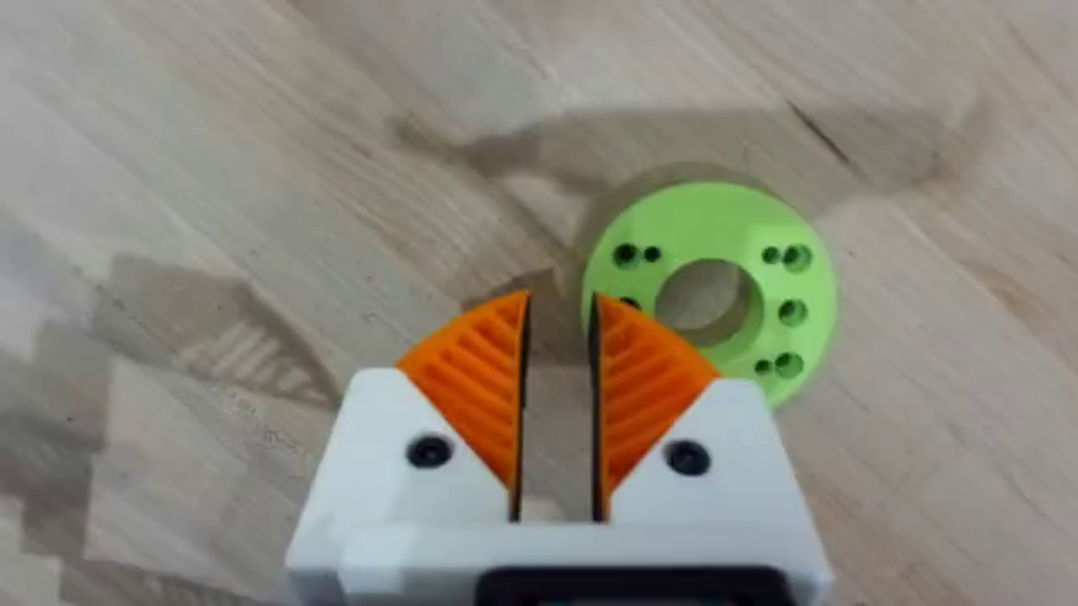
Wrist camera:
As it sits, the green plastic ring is 2.1 cm tall.
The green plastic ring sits 21.9 cm from the camera.
